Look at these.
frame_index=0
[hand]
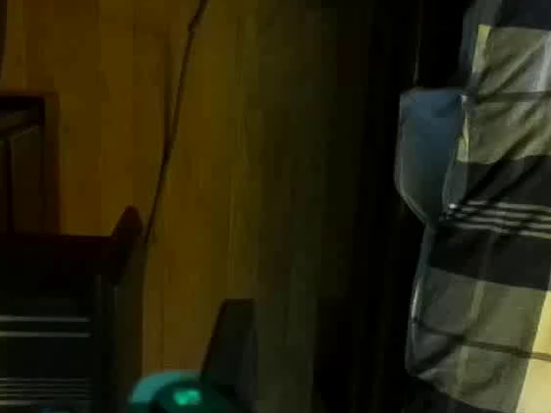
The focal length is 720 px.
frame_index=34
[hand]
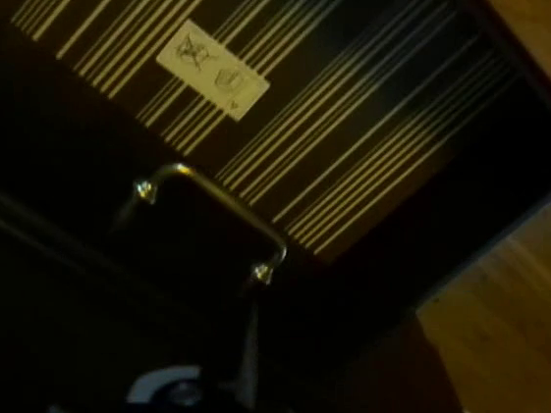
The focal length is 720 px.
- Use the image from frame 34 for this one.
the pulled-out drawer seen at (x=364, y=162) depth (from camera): 0.8 metres
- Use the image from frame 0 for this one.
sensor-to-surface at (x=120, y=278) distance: 0.5 metres
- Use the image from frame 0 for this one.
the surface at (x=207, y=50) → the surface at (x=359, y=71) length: 0.3 metres
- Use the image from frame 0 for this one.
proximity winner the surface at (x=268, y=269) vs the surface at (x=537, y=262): the surface at (x=537, y=262)
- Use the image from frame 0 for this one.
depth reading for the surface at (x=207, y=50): 1.3 metres
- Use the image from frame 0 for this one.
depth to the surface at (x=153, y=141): 1.4 metres
